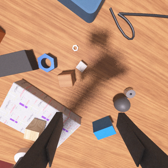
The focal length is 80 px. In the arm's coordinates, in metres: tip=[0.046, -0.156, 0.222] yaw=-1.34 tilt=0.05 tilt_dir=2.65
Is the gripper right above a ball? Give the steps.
Ball: at (122, 104)
Going straight down, the gripper lands at: (87, 83)
Offset right in the picture ≈ 0.088 m
Offset up in the picture ≈ -0.040 m
Picture right, in the arm's axes = (cos(yaw), sin(yaw)) = (cos(-1.34), sin(-1.34)) = (0.229, -0.973)
Picture up, in the arm's axes = (-sin(yaw), cos(yaw)) = (0.973, 0.229)
Move = offset right × picture right + offset up × picture up = 0.088 × (0.229, -0.973) + (-0.040) × (0.973, 0.229) = (-0.019, -0.095) m
Target = tip + move = (0.046, -0.156) + (-0.019, -0.095) = (0.027, -0.251) m
Length of the move = √((-0.019)² + (-0.095)²) = 0.097 m
Lined up (within 0.02 m)? 0.097 ≥ 0.02, so no
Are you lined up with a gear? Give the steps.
Gear: at (127, 92)
Going straight down, the gripper lands at: (87, 83)
Offset right in the picture ≈ 0.110 m
Offset up in the picture ≈ -0.017 m
Picture right, in the arm's axes = (cos(yaw), sin(yaw)) = (cos(-1.34), sin(-1.34)) = (0.229, -0.973)
Picture up, in the arm's axes = (-sin(yaw), cos(yaw)) = (0.973, 0.229)
Move = offset right × picture right + offset up × picture up = 0.110 × (0.229, -0.973) + (-0.017) × (0.973, 0.229) = (0.009, -0.111) m
Target = tip + move = (0.046, -0.156) + (0.009, -0.111) = (0.055, -0.267) m
Length of the move = √(0.009² + (-0.111)²) = 0.111 m
Lined up (within 0.02 m)? 0.111 ≥ 0.02, so no
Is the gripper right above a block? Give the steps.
Block: at (81, 66)
Going straight down, the gripper lands at: (87, 83)
Offset right in the picture ≈ -0.017 m
Offset up in the picture ≈ 0.049 m
Picture right, in the arm's axes = (cos(yaw), sin(yaw)) = (cos(-1.34), sin(-1.34)) = (0.229, -0.973)
Picture up, in the arm's axes = (-sin(yaw), cos(yaw)) = (0.973, 0.229)
Move = offset right × picture right + offset up × picture up = -0.017 × (0.229, -0.973) + 0.049 × (0.973, 0.229) = (0.044, 0.028) m
Target = tip + move = (0.046, -0.156) + (0.044, 0.028) = (0.090, -0.128) m
Length of the move = √(0.044² + 0.028²) = 0.052 m
Lined up (within 0.02 m)? 0.052 ≥ 0.02, so no
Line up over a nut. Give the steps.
Nut: at (73, 47)
Going straight down, the gripper lands at: (87, 83)
Offset right in the picture ≈ -0.038 m
Offset up in the picture ≈ 0.093 m
Picture right, in the arm's axes = (cos(yaw), sin(yaw)) = (cos(-1.34), sin(-1.34)) = (0.229, -0.973)
Picture up, in the arm's axes = (-sin(yaw), cos(yaw)) = (0.973, 0.229)
Move = offset right × picture right + offset up × picture up = -0.038 × (0.229, -0.973) + 0.093 × (0.973, 0.229) = (0.082, 0.058) m
Target = tip + move = (0.046, -0.156) + (0.082, 0.058) = (0.128, -0.098) m
Length of the move = √(0.082² + 0.058²) = 0.100 m
Lined up to begin with (within 0.02 m)? 0.100 ≥ 0.02, so no
